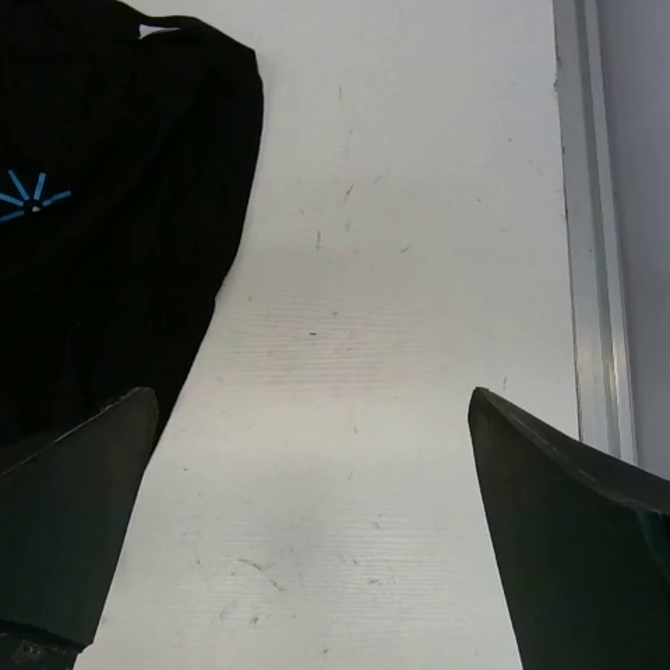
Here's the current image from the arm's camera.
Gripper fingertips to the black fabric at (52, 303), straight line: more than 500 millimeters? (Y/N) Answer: N.
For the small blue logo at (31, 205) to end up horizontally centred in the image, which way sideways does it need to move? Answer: right
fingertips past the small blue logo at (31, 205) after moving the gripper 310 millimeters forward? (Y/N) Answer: Y.
